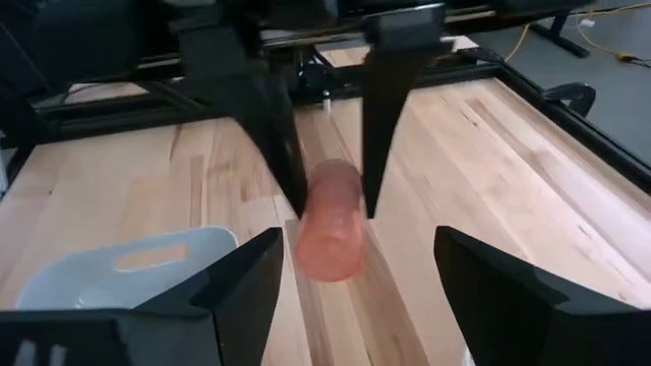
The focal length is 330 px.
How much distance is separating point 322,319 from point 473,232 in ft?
0.583

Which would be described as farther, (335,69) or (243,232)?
(335,69)

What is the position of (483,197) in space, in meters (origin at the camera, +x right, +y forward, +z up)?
(0.171, 0.374, -0.018)

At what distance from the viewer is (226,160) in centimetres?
42.5

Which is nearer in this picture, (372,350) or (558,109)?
(372,350)

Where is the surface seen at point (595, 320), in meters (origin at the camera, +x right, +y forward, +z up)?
(0.039, 0.049, -0.021)

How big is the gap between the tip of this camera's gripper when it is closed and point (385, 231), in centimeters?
23.9

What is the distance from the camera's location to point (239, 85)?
0.125 meters

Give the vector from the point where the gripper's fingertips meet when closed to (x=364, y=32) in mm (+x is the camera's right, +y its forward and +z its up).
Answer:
(2, 27, 81)

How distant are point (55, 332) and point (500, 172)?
1.439 ft

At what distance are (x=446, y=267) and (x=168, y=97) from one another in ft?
1.544

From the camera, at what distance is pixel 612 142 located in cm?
41.4

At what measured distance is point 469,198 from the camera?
37.3 centimetres

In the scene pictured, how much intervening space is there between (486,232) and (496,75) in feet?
1.162

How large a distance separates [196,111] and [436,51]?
1.386 ft

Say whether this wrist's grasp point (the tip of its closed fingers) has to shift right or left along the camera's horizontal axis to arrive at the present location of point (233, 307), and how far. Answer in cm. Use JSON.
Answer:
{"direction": "left", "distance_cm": 3.0}

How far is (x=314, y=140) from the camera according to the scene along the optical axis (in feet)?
1.480

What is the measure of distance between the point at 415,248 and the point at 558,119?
323 millimetres

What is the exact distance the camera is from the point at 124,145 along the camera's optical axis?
448 millimetres

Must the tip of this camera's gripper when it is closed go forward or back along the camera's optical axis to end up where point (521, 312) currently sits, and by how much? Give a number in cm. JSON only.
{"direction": "back", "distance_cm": 4.5}

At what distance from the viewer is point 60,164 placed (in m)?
0.423

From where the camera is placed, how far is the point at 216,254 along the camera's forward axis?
25.4 cm

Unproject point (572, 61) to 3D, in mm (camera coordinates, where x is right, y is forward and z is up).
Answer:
(1894, 2591, 955)

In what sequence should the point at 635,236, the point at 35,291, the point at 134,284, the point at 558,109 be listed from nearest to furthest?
the point at 35,291 < the point at 134,284 < the point at 635,236 < the point at 558,109

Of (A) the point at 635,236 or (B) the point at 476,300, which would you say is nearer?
(B) the point at 476,300

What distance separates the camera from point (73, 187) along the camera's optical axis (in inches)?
15.40

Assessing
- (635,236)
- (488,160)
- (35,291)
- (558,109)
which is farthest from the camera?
(558,109)
